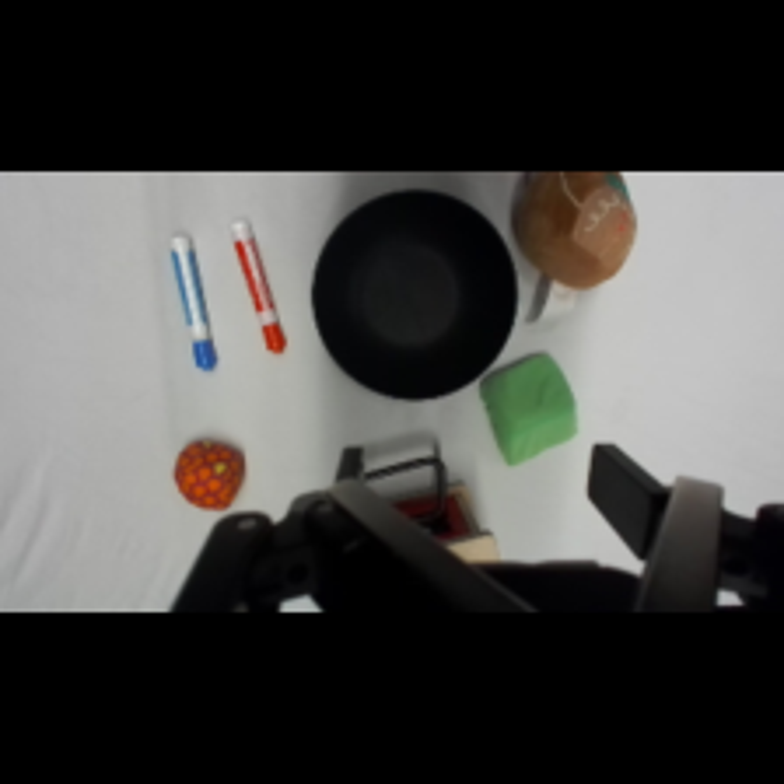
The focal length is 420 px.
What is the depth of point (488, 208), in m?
0.410
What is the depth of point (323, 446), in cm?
45.3
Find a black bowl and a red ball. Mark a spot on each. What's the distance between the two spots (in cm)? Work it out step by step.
Black bowl: pixel (418, 292), depth ≈ 41.9 cm
Red ball: pixel (208, 474), depth ≈ 39.6 cm
Difference across the image ≈ 26.5 cm
Depth difference = 41.9 - 39.6 = 2.3 cm
Straight-line distance = √(difference across the image² + depth difference²) = √(26.5² + 2.3²) = 26.6 cm
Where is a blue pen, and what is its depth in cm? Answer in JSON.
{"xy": [194, 302], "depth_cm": 39.7}
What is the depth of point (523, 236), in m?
0.383
